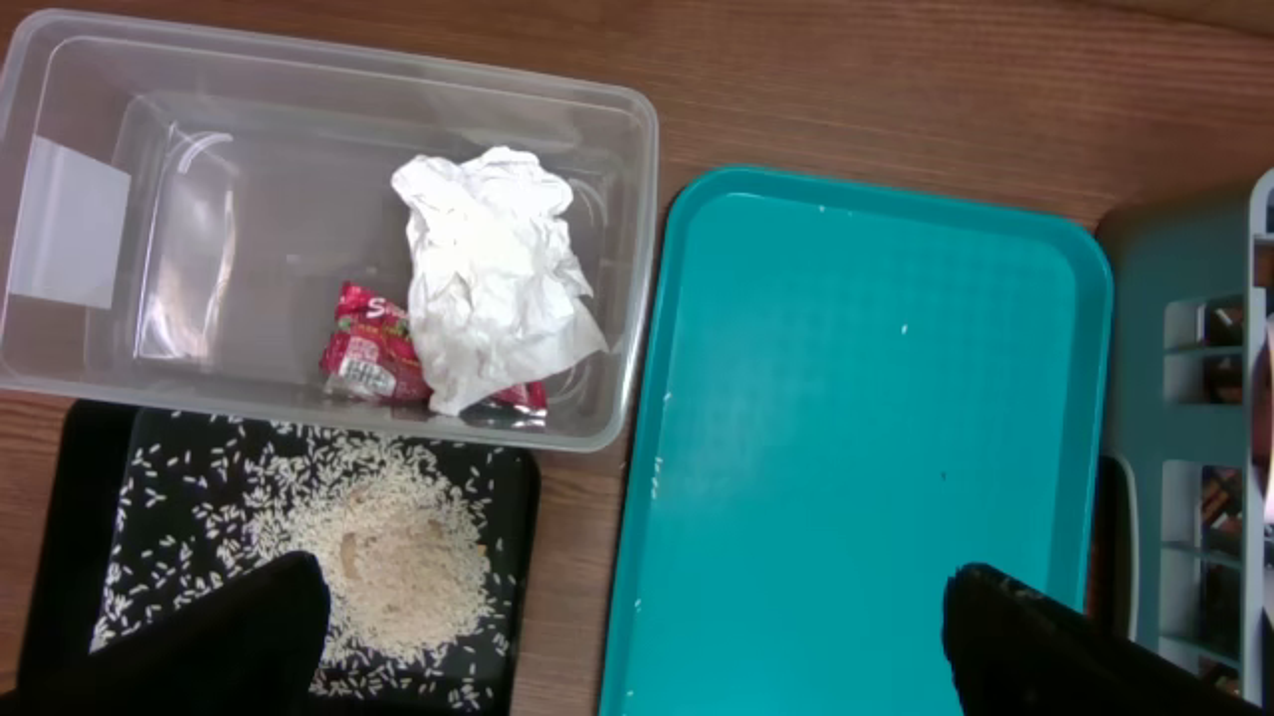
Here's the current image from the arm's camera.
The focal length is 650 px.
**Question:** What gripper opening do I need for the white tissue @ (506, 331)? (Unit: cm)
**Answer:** 9.8cm wide.

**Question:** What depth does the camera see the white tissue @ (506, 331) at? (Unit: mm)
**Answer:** About 377mm.

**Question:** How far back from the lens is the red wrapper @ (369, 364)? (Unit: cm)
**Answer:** I'd estimate 37.7cm.

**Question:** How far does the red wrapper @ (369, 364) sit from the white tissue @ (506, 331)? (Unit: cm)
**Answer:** Just about 8.3cm.

